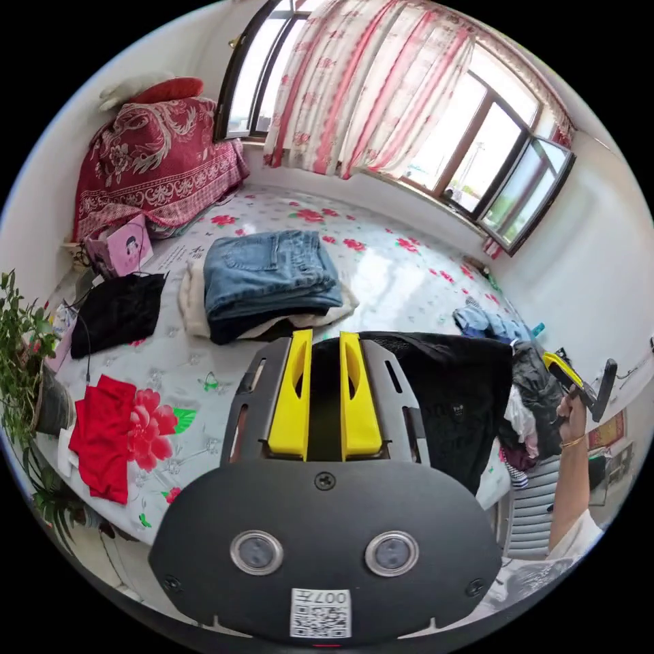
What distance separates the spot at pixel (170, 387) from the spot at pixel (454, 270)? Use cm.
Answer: 198.5 cm.
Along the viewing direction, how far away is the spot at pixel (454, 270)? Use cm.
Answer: 144.2 cm.
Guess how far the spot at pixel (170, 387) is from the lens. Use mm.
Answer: 387 mm.
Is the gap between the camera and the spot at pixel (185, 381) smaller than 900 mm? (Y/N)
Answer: Y.
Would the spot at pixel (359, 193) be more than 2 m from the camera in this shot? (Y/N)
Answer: N.
